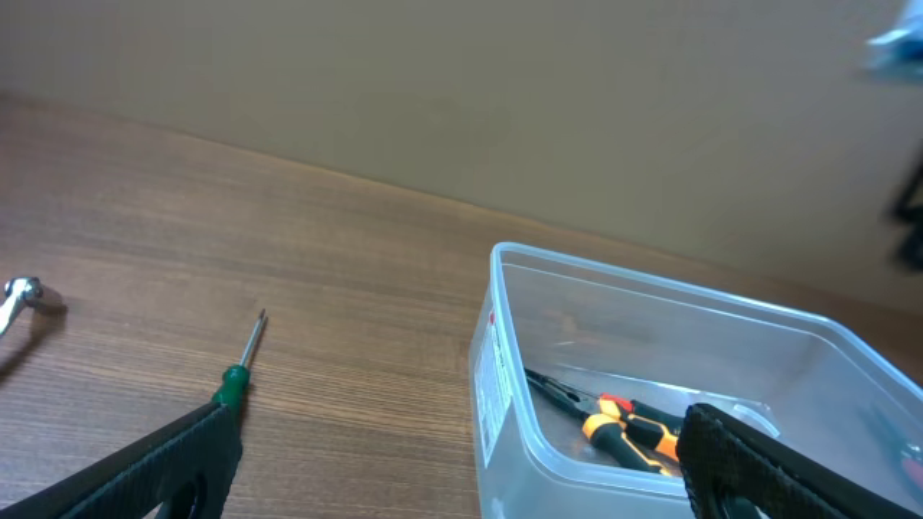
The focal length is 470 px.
Which side of the fingers is the screwdriver @ (235, 379) on, and how far over?
a: right by 13.3 cm b: left by 13.3 cm
Answer: b
What lateral offset separates the container @ (668, 343) from the gripper's fingertips?
a: left by 17.1 cm b: right by 17.1 cm
Answer: b
Report the distance the container @ (668, 343) lies ahead of the fingertips along the gripper's heading.
a: 24.8 cm b: 13.1 cm
Answer: a
how much further does the gripper need to advance to be level with the screwdriver @ (235, 379)
a: 14.5 cm b: 9.2 cm
Answer: a
